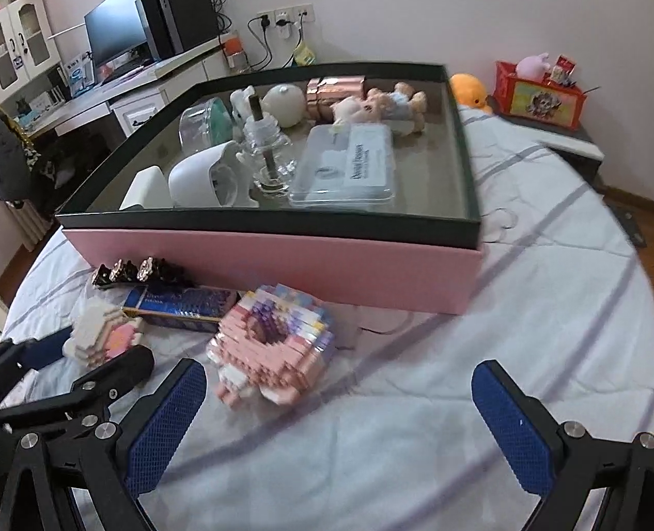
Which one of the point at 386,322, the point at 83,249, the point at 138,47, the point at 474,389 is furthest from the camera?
the point at 138,47

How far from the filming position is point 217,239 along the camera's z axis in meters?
0.144

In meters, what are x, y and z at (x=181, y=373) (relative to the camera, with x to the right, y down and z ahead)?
(-0.048, 0.035, 0.092)

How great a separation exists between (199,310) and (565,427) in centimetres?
16.4

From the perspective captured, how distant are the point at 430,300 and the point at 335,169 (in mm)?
92

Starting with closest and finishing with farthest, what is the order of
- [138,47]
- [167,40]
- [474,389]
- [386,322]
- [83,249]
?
[474,389], [386,322], [83,249], [167,40], [138,47]

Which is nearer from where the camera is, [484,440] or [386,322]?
[484,440]

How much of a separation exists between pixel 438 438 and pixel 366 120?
21.8 cm

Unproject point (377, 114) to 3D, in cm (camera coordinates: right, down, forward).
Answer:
(3.9, -11.9, 22.9)

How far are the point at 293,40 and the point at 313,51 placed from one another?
0.101 m

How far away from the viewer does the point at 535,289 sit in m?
0.146

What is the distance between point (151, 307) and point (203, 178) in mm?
81

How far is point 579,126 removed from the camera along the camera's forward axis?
2.766 feet

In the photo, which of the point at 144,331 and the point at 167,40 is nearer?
the point at 144,331

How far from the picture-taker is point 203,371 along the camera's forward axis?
10.5 centimetres

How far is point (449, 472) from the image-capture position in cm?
10.0

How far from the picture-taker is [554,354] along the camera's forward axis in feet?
0.396

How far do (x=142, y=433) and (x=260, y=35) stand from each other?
57.92 inches

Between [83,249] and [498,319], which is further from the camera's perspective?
[83,249]

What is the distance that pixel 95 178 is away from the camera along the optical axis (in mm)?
209

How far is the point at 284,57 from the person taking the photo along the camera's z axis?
3.784 feet

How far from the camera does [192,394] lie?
9.6 centimetres

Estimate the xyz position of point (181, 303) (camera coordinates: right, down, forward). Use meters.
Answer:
(-0.081, 0.021, 0.162)
